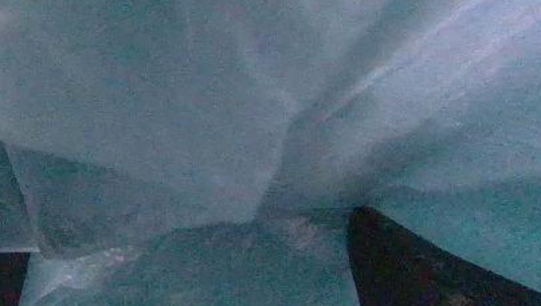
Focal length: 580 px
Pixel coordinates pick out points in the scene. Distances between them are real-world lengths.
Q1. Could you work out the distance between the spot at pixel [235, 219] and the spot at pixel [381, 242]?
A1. 35 millimeters

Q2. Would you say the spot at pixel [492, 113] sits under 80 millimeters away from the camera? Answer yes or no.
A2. no

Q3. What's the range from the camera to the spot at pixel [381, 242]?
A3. 123 millimeters

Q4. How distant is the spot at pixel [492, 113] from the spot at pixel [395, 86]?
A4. 27 millimeters

